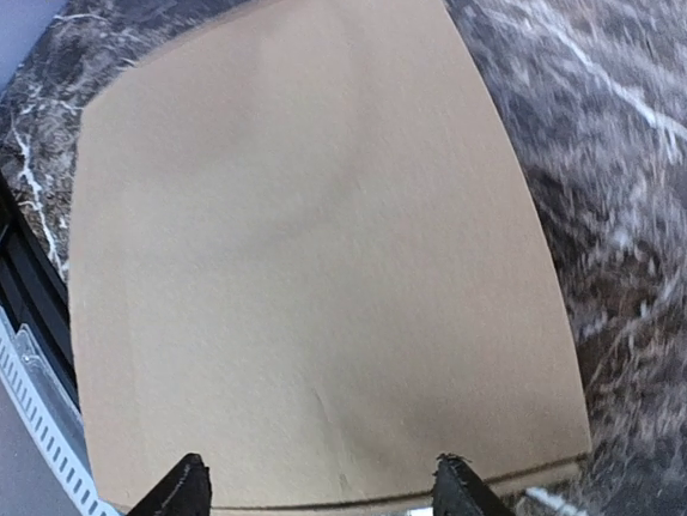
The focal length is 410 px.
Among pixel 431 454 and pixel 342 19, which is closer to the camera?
pixel 431 454

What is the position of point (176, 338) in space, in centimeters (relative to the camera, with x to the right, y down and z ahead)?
(-7.4, 3.5, 16.8)

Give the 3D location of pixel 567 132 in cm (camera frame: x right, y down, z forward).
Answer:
(12.8, -7.2, 20.3)

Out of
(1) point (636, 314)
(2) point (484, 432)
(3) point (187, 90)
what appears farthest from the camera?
(3) point (187, 90)

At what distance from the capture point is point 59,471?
237mm

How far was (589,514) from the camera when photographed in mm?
156

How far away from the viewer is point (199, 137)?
18.9 cm

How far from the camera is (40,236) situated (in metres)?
0.295

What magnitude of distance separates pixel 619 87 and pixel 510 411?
0.206 meters

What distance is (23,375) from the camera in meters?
0.266

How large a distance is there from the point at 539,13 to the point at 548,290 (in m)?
0.206

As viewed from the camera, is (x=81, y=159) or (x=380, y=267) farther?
(x=81, y=159)

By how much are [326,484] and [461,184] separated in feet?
0.405

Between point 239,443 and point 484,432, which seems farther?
point 239,443

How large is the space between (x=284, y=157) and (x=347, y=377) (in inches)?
3.74

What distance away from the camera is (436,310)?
0.469ft

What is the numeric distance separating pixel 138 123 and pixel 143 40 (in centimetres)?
18.6

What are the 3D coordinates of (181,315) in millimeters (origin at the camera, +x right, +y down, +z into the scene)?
(-71, 25, 170)

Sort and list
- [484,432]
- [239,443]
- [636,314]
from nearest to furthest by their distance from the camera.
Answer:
[484,432] < [239,443] < [636,314]

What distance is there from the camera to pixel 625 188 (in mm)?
188

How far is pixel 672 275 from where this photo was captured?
0.563ft

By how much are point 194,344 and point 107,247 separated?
81 mm

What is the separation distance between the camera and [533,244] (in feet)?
0.452
